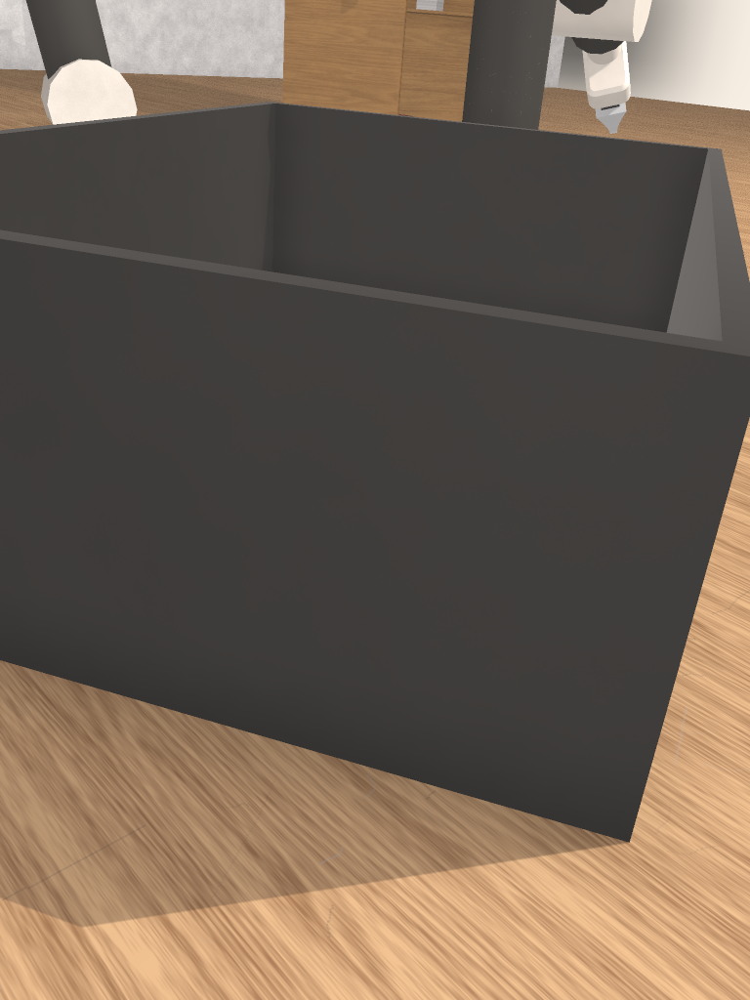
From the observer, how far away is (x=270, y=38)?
4.163m

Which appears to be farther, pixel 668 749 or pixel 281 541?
pixel 668 749

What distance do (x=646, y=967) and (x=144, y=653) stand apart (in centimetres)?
19.8

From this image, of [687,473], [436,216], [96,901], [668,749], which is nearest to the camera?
[687,473]

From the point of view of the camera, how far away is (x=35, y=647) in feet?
1.167

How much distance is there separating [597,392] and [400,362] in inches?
2.17

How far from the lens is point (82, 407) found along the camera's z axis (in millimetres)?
299

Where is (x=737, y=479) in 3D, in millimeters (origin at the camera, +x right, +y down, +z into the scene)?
(230, -13, 575)

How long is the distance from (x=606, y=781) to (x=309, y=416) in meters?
0.154

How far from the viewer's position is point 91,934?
26.0 centimetres

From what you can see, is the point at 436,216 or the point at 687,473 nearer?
the point at 687,473

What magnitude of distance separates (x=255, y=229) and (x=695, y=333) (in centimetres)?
56.2

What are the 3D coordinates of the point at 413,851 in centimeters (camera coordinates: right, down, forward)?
(1.3, 11.4, 29.5)

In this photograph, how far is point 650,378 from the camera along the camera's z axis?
9.36 inches

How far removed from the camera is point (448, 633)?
0.292 m

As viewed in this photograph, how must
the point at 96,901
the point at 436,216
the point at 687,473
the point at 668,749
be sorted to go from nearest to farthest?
1. the point at 687,473
2. the point at 96,901
3. the point at 668,749
4. the point at 436,216

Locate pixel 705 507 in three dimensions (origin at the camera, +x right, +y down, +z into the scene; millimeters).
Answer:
(90, 2, 248)

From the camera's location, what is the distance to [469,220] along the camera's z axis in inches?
32.11

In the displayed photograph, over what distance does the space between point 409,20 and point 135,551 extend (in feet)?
7.015

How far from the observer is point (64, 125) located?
0.557 meters

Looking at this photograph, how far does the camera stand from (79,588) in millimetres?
335

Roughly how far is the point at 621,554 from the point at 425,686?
3.28 inches
